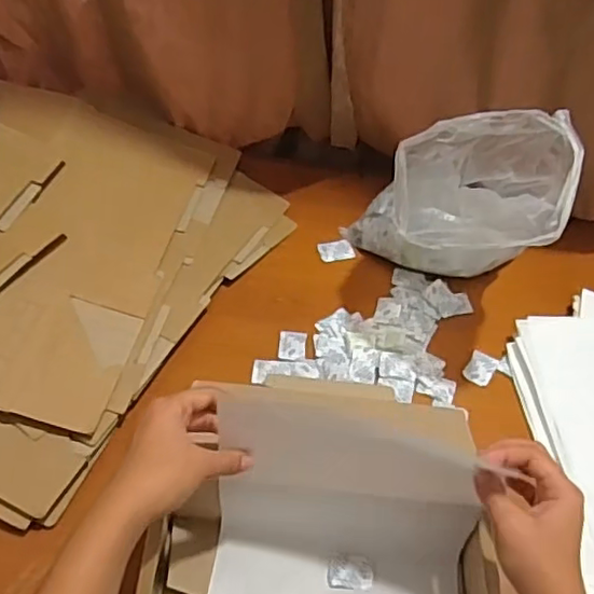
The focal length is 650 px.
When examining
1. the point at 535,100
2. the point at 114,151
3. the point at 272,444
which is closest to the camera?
the point at 272,444

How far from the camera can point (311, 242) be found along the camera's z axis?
0.81 meters

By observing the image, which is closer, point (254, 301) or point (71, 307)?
point (71, 307)

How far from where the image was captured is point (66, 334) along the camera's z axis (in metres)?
0.65

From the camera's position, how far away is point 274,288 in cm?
75.8

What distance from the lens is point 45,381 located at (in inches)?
24.58

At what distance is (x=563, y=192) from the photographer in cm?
53.7

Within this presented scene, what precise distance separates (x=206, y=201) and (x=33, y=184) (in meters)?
0.19

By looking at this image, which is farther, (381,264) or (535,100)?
(381,264)

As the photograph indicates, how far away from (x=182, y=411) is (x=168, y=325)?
0.25m

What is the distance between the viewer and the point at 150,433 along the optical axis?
435 millimetres

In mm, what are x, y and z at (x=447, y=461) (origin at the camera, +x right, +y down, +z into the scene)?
(143, 157, 602)

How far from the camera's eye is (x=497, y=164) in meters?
0.64

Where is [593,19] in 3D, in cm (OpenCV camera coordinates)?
(28.4, -26.4, 62.9)

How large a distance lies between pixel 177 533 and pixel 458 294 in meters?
0.42

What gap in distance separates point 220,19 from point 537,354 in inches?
20.27

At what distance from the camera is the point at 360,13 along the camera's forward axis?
0.69 metres

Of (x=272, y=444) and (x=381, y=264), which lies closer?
(x=272, y=444)

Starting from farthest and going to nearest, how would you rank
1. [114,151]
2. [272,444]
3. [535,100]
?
[114,151] > [535,100] > [272,444]

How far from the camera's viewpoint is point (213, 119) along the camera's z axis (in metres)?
0.87

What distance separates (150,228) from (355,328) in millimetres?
258

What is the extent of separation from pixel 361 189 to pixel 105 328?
43.3cm

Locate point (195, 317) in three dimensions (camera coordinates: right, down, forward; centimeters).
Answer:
(-11.0, 2.3, 71.0)
